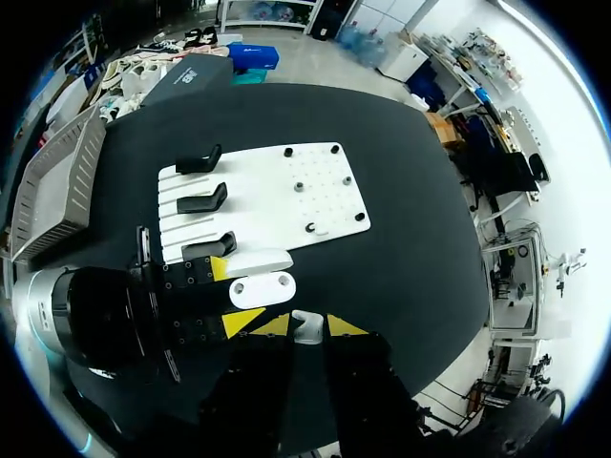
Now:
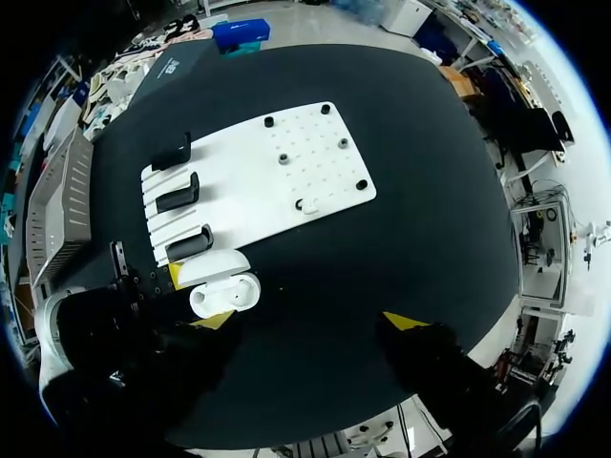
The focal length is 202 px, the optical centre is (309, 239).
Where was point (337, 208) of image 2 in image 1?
[339, 234]
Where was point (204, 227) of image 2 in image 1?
[228, 234]
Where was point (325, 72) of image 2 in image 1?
[335, 115]
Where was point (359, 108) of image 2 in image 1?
[361, 151]
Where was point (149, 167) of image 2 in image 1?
[171, 168]
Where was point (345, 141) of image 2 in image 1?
[349, 179]
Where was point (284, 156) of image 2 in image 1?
[300, 185]
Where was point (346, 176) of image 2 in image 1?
[347, 209]
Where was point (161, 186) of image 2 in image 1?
[180, 189]
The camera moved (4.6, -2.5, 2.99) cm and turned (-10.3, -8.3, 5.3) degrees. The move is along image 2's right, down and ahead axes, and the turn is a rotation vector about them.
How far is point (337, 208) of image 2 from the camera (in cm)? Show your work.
Match in image 1: (339, 234)
Lens distortion: small
Without the rotation = (339, 234) rotated by (10.3, 8.3, -5.3) degrees = (368, 192)
Parallax in x = 368 − 337 = 31 px
Pixels from centre = 368 − 309 = 59 px
Depth = (focal length × move right − pixels from centre × move ahead) ÷ parallax = (202 × 4.6 − 59 × 2.99) ÷ 31 = (929.2 − 176.41) ÷ 31 = 752.79 ÷ 31 = 24.3 cm
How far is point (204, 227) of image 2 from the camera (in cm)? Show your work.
Match in image 1: (228, 234)
Lens distortion: too large to triangulate
Depth ≈ 18.3 cm
